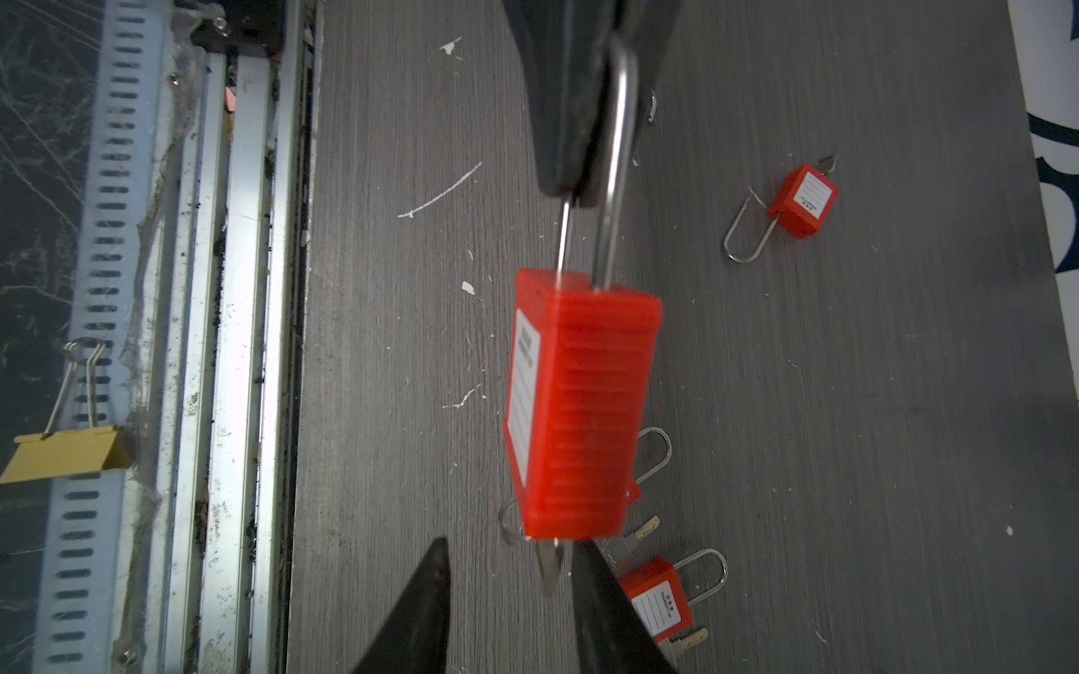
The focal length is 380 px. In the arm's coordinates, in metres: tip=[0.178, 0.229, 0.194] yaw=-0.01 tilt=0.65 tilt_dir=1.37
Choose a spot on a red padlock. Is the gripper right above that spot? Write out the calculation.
Red padlock: pixel (653, 583)
Going straight down, the gripper lands at: (473, 458)
Offset right in the picture ≈ 0.127 m
Offset up in the picture ≈ -0.081 m
Picture right, in the arm's axes = (cos(yaw), sin(yaw)) = (cos(-0.01), sin(-0.01)) = (1.000, -0.010)
Picture up, in the arm's axes = (-sin(yaw), cos(yaw)) = (0.010, 1.000)
Move = offset right * picture right + offset up * picture up = 0.127 * (1.000, -0.010) + (-0.081) * (0.010, 1.000) = (0.126, -0.082) m
New position = tip + move = (0.178, 0.229) + (0.126, -0.082) = (0.304, 0.147) m
Length of the move = sqrt(0.126^2 + (-0.082)^2) = 0.150 m
Lined up (within 0.02 m)? 0.150 >= 0.02, so no
